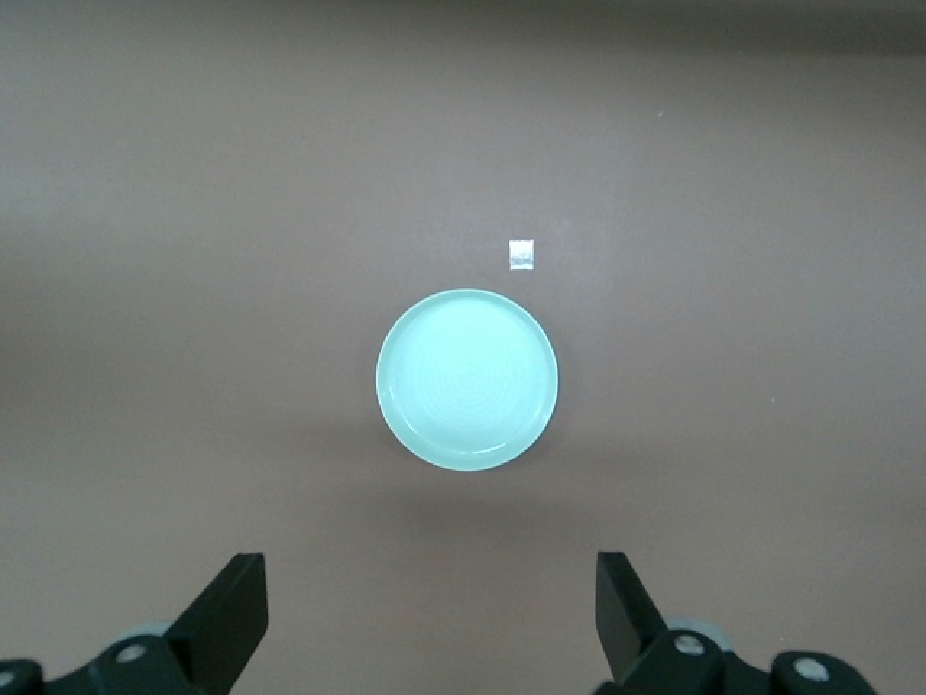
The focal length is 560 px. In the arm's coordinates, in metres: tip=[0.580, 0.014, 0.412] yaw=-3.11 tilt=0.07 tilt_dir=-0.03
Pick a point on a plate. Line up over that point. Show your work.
Plate: at (468, 375)
Going straight down, the gripper lands at: (486, 380)
Gap right in the image ≈ -0.019 m
Gap up in the image ≈ 0.005 m
Image right, in the arm's axes = (cos(yaw), sin(yaw)) = (cos(-3.11), sin(-3.11)) = (-1.000, -0.032)
Image up, in the arm's axes = (-sin(yaw), cos(yaw)) = (0.032, -1.000)
Move = gap right * image right + gap up * image up = -0.019 * (-1.000, -0.032) + 0.005 * (0.032, -1.000) = (0.019, -0.004) m
Target = tip + move = (0.580, 0.014) + (0.019, -0.004) = (0.599, 0.010) m
Distance to move = sqrt(0.019^2 + (-0.004)^2) = 0.019 m
Lined up before the move (within 0.02 m)? 0.019 < 0.02, so yes
